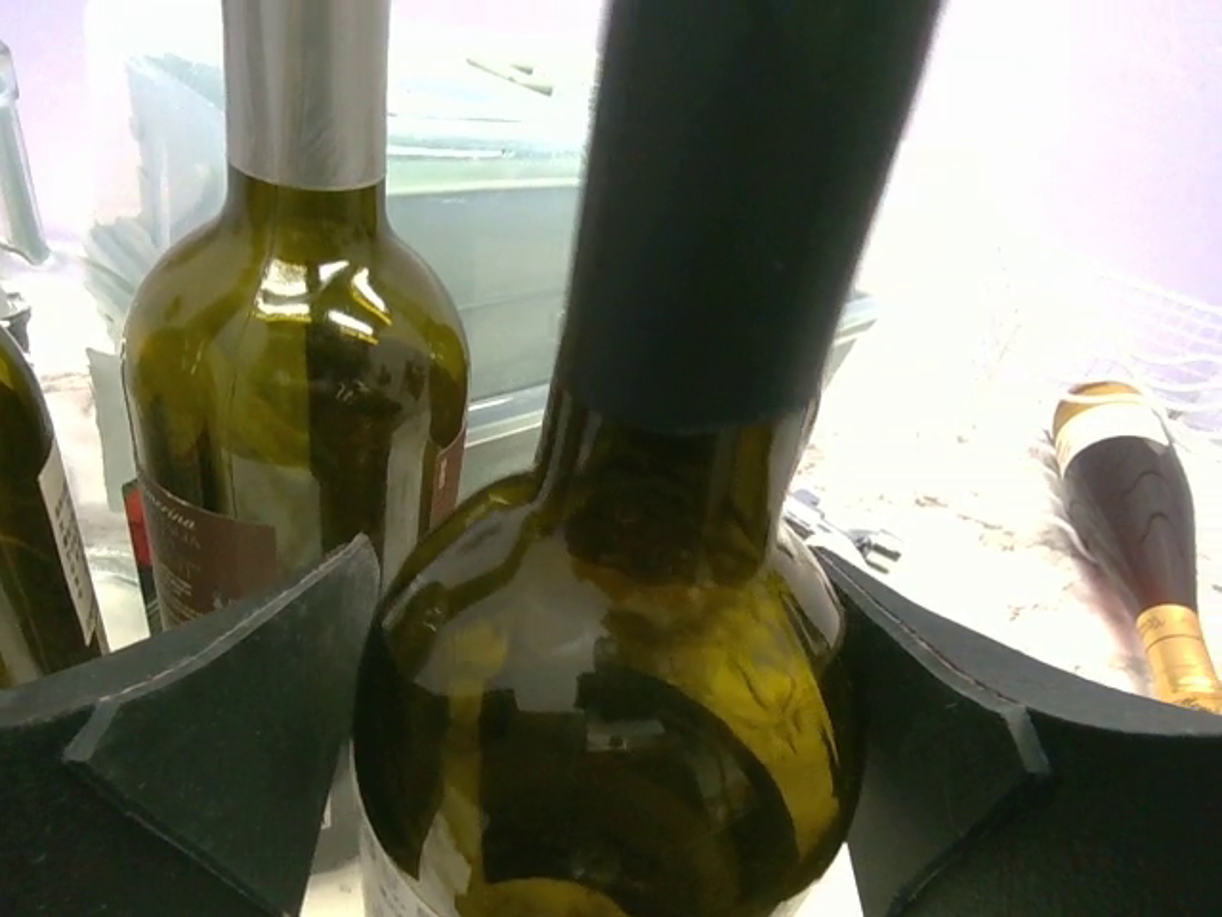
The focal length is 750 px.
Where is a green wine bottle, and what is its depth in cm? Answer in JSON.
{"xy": [294, 344], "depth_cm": 14.8}
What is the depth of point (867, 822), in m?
0.108
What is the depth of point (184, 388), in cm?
15.1
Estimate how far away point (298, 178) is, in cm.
13.8
